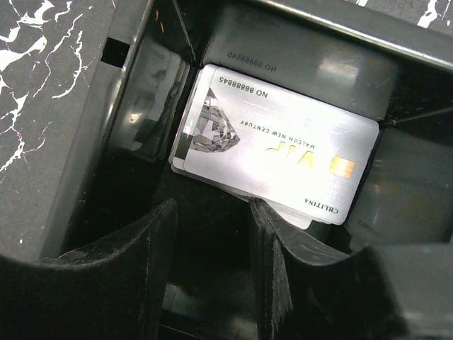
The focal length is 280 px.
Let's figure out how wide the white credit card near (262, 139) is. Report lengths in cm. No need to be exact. Close to 5 cm.
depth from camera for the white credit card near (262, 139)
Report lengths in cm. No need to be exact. Approximately 14 cm.
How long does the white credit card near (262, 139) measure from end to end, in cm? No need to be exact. That's around 9 cm.
